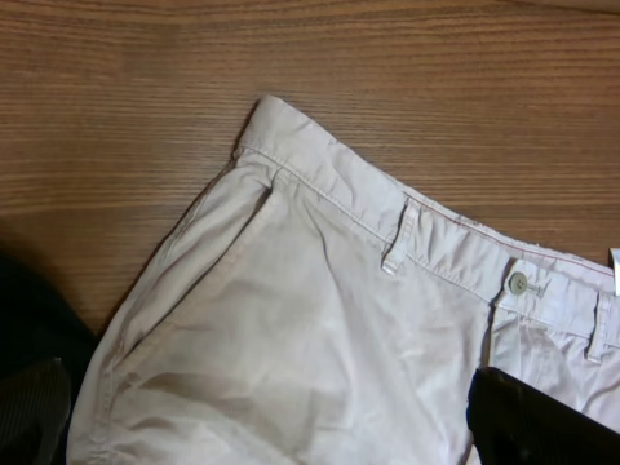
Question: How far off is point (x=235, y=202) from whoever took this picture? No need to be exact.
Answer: Roughly 27 centimetres.

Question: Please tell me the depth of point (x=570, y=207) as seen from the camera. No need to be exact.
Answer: Its depth is about 36 centimetres.

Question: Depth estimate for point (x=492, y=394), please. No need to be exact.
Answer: I'd say 9 centimetres.

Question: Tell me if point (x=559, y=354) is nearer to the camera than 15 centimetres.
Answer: no

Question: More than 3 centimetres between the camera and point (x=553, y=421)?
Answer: yes

